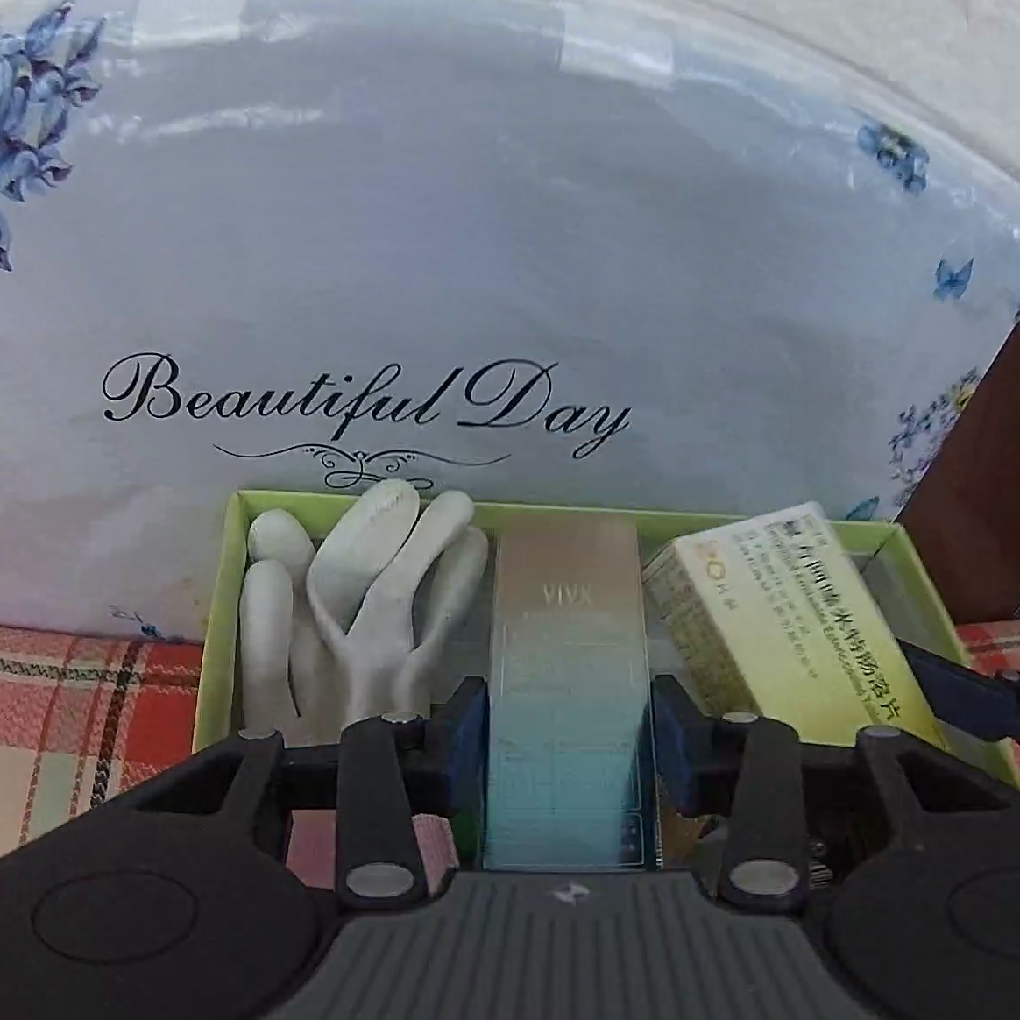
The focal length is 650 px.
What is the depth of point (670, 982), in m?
0.046
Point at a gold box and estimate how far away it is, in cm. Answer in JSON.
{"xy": [567, 684], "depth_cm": 13.5}
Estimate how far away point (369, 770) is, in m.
0.084
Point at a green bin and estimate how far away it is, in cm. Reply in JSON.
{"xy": [216, 630], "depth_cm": 17.0}
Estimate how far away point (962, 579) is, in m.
0.350
